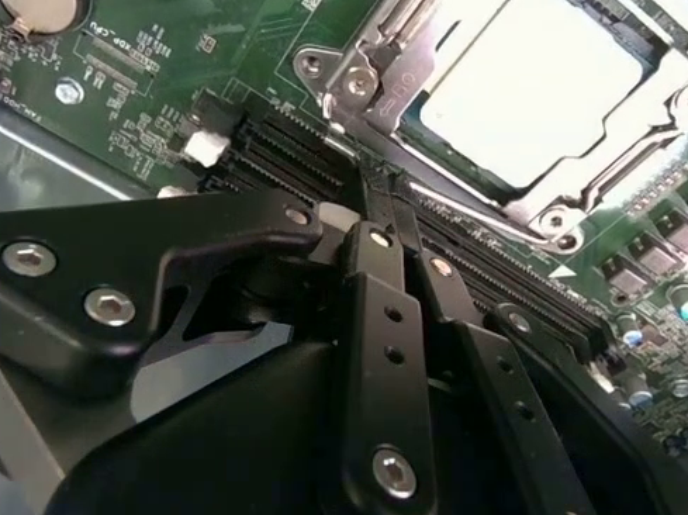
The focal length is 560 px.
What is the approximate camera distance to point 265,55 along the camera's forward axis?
0.470 ft

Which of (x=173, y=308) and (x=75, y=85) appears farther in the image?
(x=75, y=85)

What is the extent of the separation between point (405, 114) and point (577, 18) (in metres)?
0.046

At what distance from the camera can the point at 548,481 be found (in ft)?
0.238

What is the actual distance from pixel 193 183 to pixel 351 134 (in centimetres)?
4.5

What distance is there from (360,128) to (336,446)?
0.101m

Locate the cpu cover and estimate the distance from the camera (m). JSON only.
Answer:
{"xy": [628, 170], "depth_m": 0.151}

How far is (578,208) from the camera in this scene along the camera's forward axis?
0.520ft

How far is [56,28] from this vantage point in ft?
0.450

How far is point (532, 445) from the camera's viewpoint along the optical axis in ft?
0.256

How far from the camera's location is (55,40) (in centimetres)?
14.5

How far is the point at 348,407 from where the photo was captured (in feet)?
0.231

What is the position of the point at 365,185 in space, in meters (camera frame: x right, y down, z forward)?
(0.005, -0.019, 0.146)

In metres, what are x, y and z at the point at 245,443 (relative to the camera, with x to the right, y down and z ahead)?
(-0.012, 0.022, 0.067)

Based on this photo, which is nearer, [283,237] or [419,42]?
[283,237]

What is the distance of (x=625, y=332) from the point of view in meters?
0.183

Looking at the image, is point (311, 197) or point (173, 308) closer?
point (173, 308)

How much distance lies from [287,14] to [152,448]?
11.1 centimetres
